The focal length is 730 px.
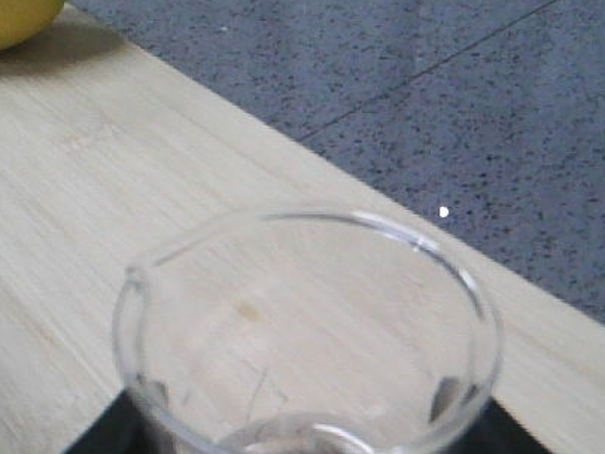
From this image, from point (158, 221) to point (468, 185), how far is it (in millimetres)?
102

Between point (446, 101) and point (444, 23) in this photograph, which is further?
point (444, 23)

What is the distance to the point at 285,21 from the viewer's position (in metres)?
0.344

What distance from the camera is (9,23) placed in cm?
26.7

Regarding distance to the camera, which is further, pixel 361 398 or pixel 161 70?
pixel 161 70

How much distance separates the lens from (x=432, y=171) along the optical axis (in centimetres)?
24.6

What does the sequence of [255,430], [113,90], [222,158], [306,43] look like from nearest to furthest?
[255,430] < [222,158] < [113,90] < [306,43]

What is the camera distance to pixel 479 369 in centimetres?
15.0

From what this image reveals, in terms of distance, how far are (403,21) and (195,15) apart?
0.098 meters

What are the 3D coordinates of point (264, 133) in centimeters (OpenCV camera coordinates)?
(-1.2, -3.0, 23.6)

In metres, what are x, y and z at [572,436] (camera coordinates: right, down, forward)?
(0.053, 0.042, 0.144)

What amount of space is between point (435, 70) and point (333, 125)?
0.060 metres

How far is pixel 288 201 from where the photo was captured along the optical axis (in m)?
0.208

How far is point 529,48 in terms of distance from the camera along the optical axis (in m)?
0.314

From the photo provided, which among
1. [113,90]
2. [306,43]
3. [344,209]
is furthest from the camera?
[306,43]

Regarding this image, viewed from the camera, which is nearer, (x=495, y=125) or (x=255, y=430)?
(x=255, y=430)

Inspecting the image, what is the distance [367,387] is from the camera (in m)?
0.130

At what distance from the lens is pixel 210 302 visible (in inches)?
4.39

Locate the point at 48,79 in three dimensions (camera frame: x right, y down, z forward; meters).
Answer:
(-0.091, -0.053, 0.264)

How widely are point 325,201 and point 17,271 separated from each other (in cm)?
8.4

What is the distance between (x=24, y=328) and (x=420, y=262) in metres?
0.108

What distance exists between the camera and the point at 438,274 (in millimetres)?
111

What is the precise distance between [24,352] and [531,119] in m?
0.191
